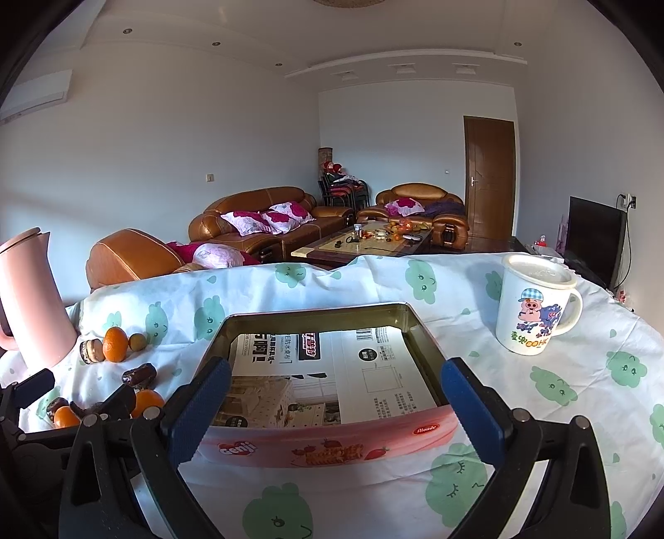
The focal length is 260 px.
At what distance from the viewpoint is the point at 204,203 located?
2490 millimetres

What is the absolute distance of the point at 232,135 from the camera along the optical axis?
2589mm

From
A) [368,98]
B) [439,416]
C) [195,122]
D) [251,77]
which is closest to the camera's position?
[439,416]

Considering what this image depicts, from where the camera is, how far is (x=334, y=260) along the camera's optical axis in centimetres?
160.0

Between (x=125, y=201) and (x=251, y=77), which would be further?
(x=251, y=77)

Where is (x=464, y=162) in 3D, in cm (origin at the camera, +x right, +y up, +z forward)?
(214.0, 203.6, 345.6)

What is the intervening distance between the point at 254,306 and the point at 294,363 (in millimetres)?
99

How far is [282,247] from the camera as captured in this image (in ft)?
7.715

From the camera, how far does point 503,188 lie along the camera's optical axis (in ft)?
10.965

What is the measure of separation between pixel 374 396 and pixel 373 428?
0.248 ft

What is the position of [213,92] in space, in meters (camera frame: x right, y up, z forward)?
(-1.444, 2.310, 2.135)

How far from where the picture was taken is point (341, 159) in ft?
14.003

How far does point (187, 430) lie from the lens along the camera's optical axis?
62 mm

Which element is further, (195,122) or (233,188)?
(233,188)

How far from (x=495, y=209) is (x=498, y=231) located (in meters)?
0.388

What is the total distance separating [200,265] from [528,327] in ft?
4.220

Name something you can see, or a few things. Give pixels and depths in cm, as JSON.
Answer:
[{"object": "white cartoon mug", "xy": [535, 307], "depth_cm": 20.1}, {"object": "pink tin box", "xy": [332, 444], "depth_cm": 13.5}]

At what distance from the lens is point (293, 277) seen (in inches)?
12.69
